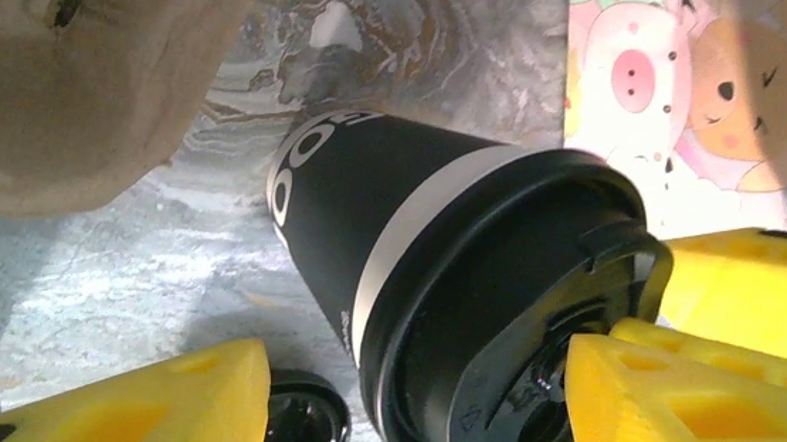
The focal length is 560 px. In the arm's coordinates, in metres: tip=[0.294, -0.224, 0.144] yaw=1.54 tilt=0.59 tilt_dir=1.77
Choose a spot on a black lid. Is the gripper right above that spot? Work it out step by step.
Black lid: pixel (307, 439)
Spot straight below the gripper: (214, 161)
Error right in the image ≈ 0.022 m
Error up in the image ≈ -0.128 m
Image right, in the arm's axes = (cos(yaw), sin(yaw)) = (cos(1.54), sin(1.54)) = (0.031, 1.000)
Image up, in the arm's axes = (-sin(yaw), cos(yaw)) = (-1.000, 0.031)
Move = error right × image right + error up × image up = 0.022 × (0.031, 1.000) + (-0.128) × (-1.000, 0.031) = (0.129, 0.018) m
New position = tip + move = (0.294, -0.224) + (0.129, 0.018) = (0.423, -0.206) m
Length of the move = √(0.129² + 0.018²) = 0.130 m
Lined up (within 0.02 m)? 0.130 ≥ 0.02, so no
